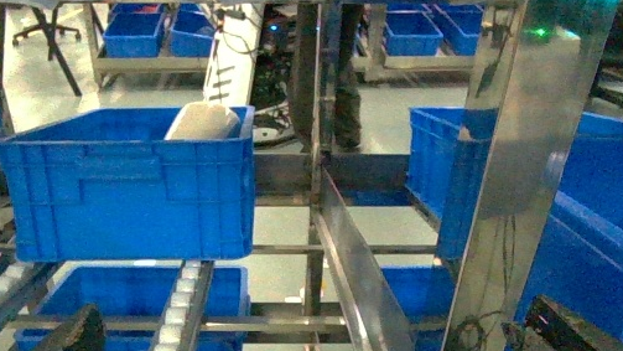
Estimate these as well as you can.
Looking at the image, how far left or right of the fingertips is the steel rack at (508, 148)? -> right 10.0 centimetres
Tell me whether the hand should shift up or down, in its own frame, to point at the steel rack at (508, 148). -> down
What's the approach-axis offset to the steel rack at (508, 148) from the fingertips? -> 13.6 centimetres
